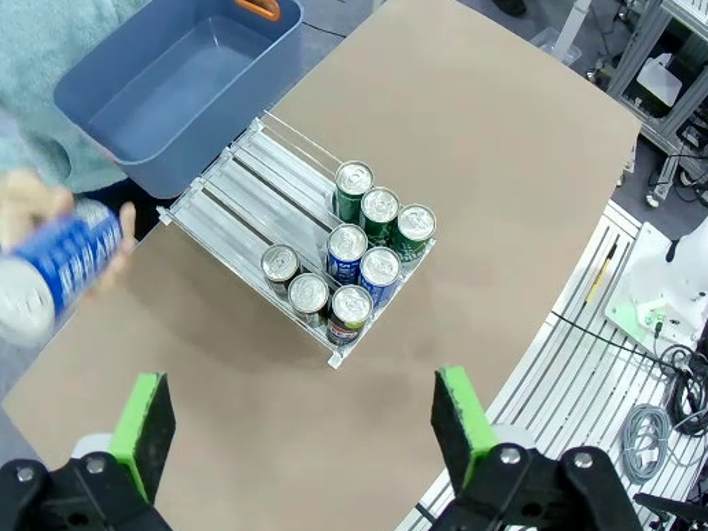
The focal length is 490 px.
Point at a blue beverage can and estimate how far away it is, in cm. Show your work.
Pixel: (346, 246)
Edges: (327, 248), (361, 258)
Span in pixels = sqrt((361 - 327)^2 + (258 - 248)^2) = 35 px
True span ≈ 4.5 cm
Distance = focal length * true span / span in pixels = 490 * 4.5 / 35 = 63.0 cm
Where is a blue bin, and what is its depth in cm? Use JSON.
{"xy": [181, 78], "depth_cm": 64.8}
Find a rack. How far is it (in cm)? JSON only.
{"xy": [264, 195], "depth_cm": 80.9}
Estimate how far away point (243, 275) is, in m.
0.758
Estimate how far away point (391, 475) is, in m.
0.640
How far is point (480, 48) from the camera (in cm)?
91.8
